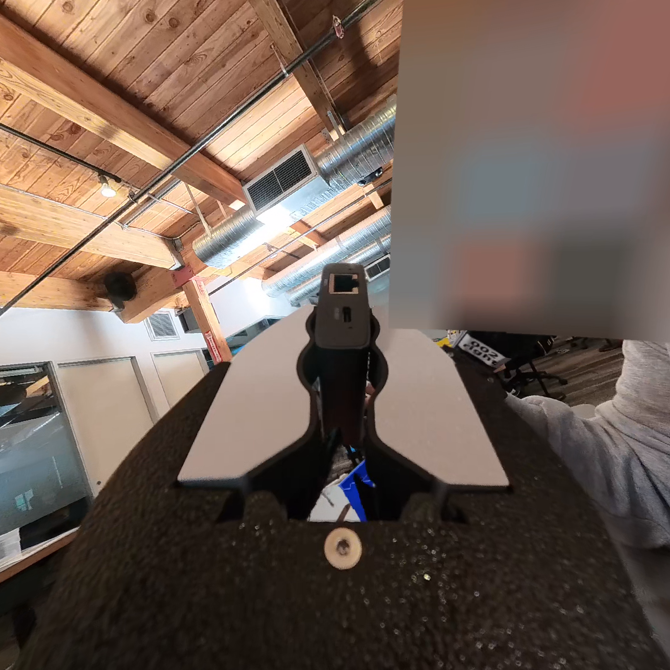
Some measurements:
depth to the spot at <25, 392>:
3.23 meters
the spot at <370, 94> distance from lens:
3.13 meters
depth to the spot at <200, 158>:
2.89 meters
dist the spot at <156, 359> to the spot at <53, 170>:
2.73 meters
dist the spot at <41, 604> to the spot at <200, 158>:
4.14 meters
